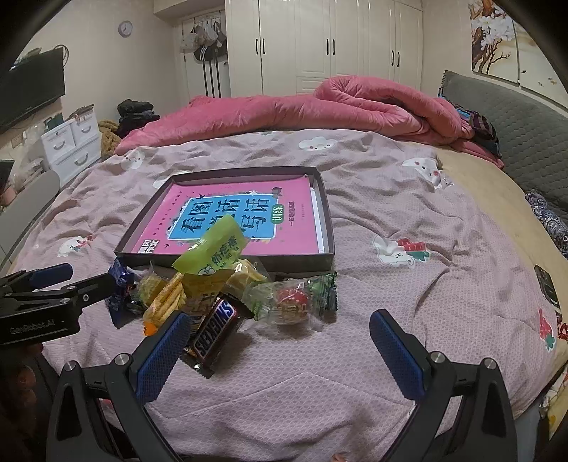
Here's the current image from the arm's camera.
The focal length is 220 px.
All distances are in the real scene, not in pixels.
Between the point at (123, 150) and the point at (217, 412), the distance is 865 millimeters.
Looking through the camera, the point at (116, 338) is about 185 millimeters away.
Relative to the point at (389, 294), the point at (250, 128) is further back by 491 millimeters.
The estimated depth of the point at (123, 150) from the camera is 594 millimeters.
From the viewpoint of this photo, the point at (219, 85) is 2478 millimeters away.
